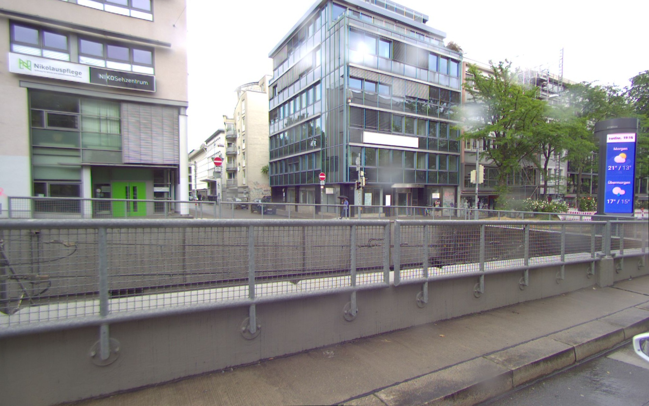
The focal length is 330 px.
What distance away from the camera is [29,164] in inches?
682

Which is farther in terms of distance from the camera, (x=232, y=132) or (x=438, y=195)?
(x=232, y=132)

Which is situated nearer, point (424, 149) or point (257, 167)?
point (424, 149)

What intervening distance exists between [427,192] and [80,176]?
29704 mm

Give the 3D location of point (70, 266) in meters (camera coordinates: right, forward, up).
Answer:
(-6.58, 8.53, -1.51)

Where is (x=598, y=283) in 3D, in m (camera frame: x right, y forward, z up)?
(4.78, 5.85, -1.32)

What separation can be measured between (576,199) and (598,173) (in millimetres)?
32581

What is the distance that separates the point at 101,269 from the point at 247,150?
45.7 meters

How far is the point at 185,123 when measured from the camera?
819 inches

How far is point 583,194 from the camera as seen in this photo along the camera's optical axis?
4140cm

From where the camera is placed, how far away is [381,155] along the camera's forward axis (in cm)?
3032

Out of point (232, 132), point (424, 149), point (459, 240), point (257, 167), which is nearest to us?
point (459, 240)

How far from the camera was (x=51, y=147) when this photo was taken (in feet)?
58.5

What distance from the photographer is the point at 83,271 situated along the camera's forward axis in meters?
8.65

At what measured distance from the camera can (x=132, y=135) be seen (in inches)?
772

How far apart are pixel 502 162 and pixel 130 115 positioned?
2901 centimetres

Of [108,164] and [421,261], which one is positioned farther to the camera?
[108,164]

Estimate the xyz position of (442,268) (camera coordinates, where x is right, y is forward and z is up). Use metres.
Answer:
(5.49, 15.80, -2.89)

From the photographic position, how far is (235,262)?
1068 cm

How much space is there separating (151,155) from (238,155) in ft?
123

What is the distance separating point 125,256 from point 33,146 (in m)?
13.5

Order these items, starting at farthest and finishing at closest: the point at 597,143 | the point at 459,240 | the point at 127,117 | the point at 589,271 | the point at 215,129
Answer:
the point at 215,129 → the point at 127,117 → the point at 597,143 → the point at 589,271 → the point at 459,240

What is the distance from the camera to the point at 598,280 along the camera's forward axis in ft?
19.3
